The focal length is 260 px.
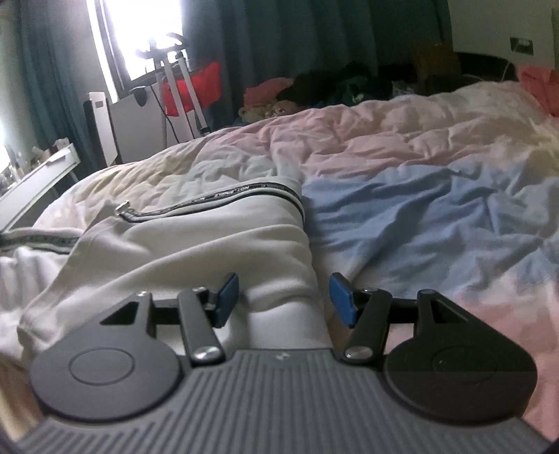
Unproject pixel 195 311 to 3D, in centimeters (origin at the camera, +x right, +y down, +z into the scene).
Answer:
(-2.9, 3.0, 7.8)

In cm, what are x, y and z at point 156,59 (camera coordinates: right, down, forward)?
(-51.2, -64.1, 80.3)

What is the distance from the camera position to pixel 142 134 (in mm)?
1515

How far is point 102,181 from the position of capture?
48.3 centimetres

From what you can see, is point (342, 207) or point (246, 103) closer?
point (342, 207)

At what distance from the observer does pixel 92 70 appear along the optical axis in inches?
48.52

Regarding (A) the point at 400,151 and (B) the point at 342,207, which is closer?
(B) the point at 342,207

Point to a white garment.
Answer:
(196, 244)

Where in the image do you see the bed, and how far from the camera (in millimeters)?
[419,217], 243 millimeters

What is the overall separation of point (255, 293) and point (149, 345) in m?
0.093

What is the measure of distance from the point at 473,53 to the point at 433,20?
1.090ft

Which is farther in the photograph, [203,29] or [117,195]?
[203,29]

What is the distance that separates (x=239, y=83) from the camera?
131.1 cm

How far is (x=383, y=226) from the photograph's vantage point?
0.769 ft

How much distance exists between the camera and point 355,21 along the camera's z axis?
1.104 m

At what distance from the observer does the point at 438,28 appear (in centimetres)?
107.8

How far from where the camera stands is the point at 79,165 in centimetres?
145.2

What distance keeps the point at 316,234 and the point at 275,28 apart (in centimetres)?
139.1

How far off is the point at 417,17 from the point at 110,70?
6.760 feet
